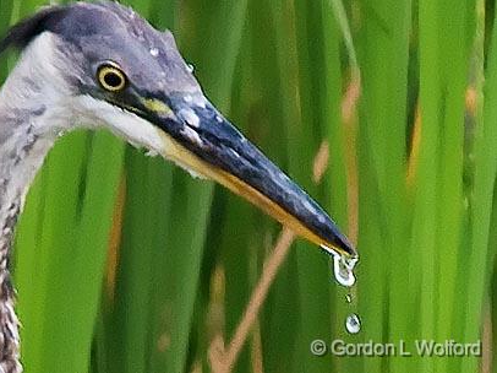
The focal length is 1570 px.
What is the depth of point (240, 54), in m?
0.84
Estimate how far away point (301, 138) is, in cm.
84.7
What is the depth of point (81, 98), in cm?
78.1
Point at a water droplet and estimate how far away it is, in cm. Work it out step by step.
Position in the image: (343, 266)
Edge pixels: (326, 246), (351, 286)
Apparent size = sqrt((351 - 326)^2 + (286 - 246)^2) = 47 px
Physical size ≈ 2.6 cm
Depth = focal length * physical size / apparent size = 1570 * 2.6 / 47 = 86.9 cm
